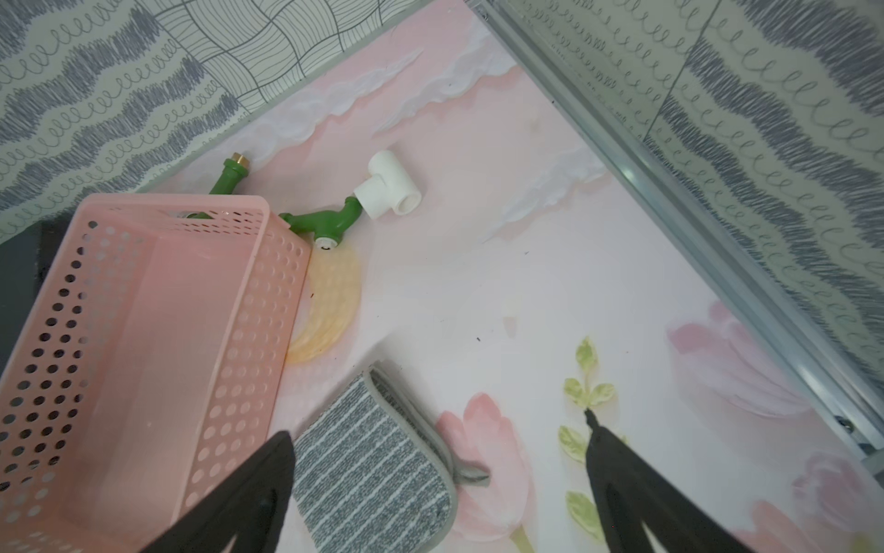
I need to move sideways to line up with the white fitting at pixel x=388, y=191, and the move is 2 inches to the left.
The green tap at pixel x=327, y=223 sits 14 inches from the camera.
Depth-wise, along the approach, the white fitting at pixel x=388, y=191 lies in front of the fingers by 11 inches.
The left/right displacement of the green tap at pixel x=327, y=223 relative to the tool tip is 5 inches to the left.
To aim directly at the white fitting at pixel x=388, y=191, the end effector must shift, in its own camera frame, up.
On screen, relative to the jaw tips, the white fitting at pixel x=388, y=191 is higher.
